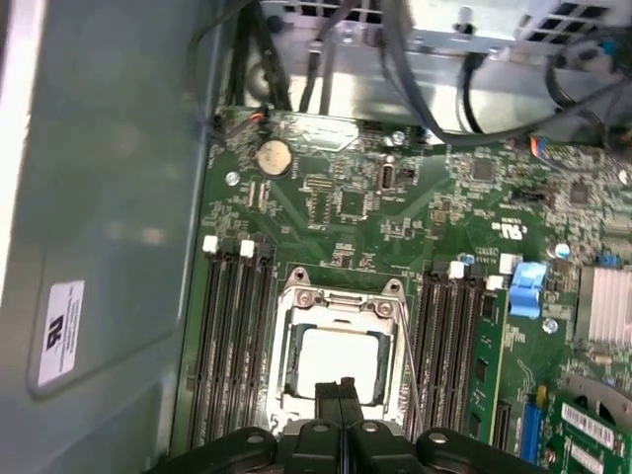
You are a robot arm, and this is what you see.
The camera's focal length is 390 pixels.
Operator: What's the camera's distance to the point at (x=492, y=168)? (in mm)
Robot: about 230 millimeters
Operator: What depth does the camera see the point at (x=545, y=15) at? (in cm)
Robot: about 21.3 centimeters
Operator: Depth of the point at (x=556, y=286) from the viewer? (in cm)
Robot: about 22.5 centimeters
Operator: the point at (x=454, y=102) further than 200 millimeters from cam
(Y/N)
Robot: Y
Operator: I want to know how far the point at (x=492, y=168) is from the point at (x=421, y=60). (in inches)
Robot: about 3.2 inches
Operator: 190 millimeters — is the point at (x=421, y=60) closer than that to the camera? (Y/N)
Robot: N
